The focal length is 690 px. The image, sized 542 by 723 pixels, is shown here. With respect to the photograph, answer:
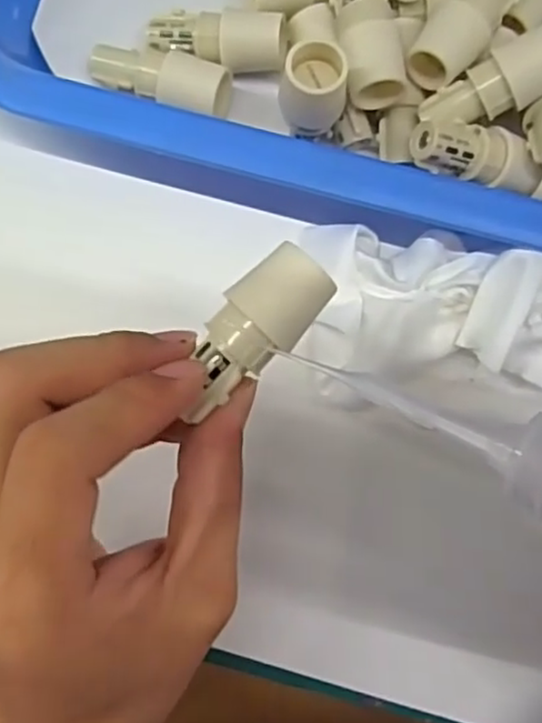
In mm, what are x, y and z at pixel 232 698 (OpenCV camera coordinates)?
(-23, 201, 426)

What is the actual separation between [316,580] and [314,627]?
0.055ft

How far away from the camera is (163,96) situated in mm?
254

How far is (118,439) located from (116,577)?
0.122 ft

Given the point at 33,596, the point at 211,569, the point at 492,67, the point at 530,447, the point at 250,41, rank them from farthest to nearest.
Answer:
1. the point at 250,41
2. the point at 492,67
3. the point at 211,569
4. the point at 33,596
5. the point at 530,447

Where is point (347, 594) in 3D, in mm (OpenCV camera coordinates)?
(28, 85, 259)

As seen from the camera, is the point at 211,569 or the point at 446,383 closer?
the point at 211,569

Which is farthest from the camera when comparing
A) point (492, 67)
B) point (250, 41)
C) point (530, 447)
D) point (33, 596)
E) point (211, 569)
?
point (250, 41)

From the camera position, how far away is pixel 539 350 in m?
0.251

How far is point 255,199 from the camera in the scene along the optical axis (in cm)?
26.8

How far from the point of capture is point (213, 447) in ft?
0.587

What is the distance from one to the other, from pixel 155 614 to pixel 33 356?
0.229 ft

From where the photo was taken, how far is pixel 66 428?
15.0cm

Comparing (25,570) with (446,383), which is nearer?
(25,570)

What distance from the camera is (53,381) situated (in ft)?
0.532

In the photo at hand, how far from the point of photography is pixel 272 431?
26.3 centimetres

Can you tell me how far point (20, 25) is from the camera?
0.853ft

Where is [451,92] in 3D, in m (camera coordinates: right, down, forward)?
(0.064, -0.096, 0.238)

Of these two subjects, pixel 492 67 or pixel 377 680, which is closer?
pixel 492 67

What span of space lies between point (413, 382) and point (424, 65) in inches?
4.61

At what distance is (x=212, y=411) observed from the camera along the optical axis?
0.180m

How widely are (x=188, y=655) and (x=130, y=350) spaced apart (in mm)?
80

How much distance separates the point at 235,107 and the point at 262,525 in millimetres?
163
